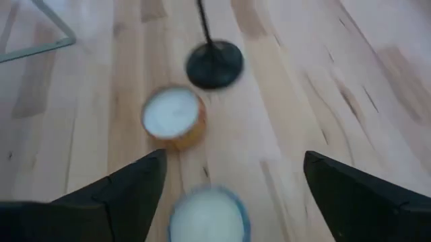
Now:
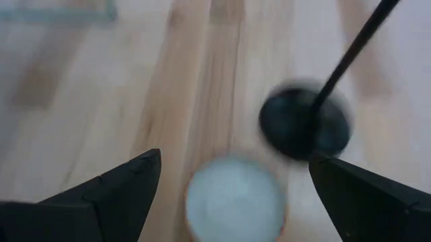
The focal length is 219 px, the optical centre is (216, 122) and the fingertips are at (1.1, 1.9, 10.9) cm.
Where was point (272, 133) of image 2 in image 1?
[195, 78]
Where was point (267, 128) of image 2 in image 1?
[191, 76]
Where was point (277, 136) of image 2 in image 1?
[199, 78]
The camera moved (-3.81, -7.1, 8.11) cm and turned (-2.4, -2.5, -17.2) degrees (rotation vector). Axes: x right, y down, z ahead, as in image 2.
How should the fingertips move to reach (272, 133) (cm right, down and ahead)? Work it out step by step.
Same point in image 1: (195, 78)
Lens distortion: small
Corrected for the turn = (195, 78) rotated by (2.4, 2.5, 17.2) degrees = (220, 66)
Parallax in y = 66 − 133 = -67 px
Pixels from centre = 66 − 122 = -56 px
Depth = (focal length × move down − pixels from centre × move ahead) ÷ parallax = (219 × (-7.1) − (-56) × 8.11) ÷ (-67) = (-1554.9 − (-454.16)) ÷ (-67) = -1100.74 ÷ (-67) = 16.4 cm
Right of the camera = (x − centre x) × depth ÷ focal length = (272 − 216) × 16.4 ÷ 219 = 4.2 cm
Down from the camera = (y − centre y) × depth ÷ focal length = (133 − 122) × 16.4 ÷ 219 = 0.8 cm
Offset = (right, down, depth) − fingertips = (4.2, 0.8, 16.4) − (1.1, 1.9, 10.9) = (3.1, -1.1, 5.5) cm
Between the fingers? no
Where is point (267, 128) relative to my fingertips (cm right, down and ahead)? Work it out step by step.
Same point in image 1: (191, 76)
Lens distortion: small
Corrected for the turn = (191, 76) rotated by (2.4, 2.5, 17.2) degrees = (216, 63)
Parallax in y = 63 − 128 = -65 px
Pixels from centre = 63 − 122 = -59 px
Depth = (focal length × move down − pixels from centre × move ahead) ÷ parallax = (219 × (-7.1) − (-59) × 8.11) ÷ (-65) = (-1554.9 − (-478.49)) ÷ (-65) = -1076.41 ÷ (-65) = 16.6 cm
Right of the camera = (x − centre x) × depth ÷ focal length = (267 − 216) × 16.6 ÷ 219 = 3.9 cm
Down from the camera = (y − centre y) × depth ÷ focal length = (128 − 122) × 16.6 ÷ 219 = 0.5 cm
Offset = (right, down, depth) − fingertips = (3.9, 0.5, 16.6) − (1.1, 1.9, 10.9) = (2.8, -1.4, 5.7) cm
Between the fingers? no
